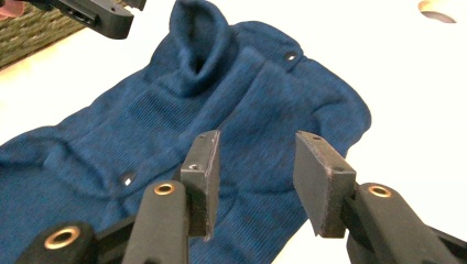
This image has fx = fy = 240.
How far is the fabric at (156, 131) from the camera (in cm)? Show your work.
Real size: about 29.2 cm
Endpoints: (30, 131), (365, 131)
Size in pixels = 365 - 30 = 335 px
Depth = focal length * real size / size in pixels = 240 * 29.2 / 335 = 20.9 cm
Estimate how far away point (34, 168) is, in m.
0.207
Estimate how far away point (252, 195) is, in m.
0.170
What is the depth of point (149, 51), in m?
0.266
